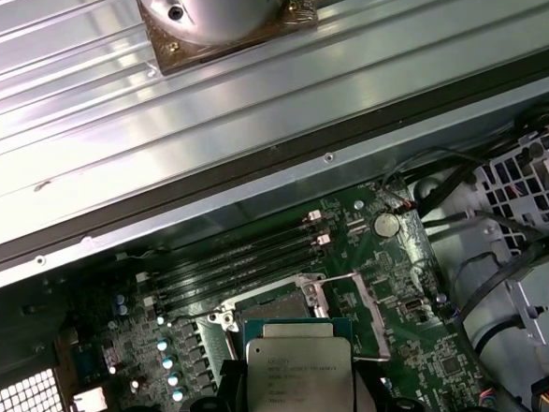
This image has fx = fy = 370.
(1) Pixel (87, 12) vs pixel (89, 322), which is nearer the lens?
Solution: Pixel (89, 322) is closer.
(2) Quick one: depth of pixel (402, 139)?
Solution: Approximately 0.168 m.
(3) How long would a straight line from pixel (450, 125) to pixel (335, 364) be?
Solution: Close to 0.116 m.
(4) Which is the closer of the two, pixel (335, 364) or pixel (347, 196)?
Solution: Pixel (335, 364), I think.
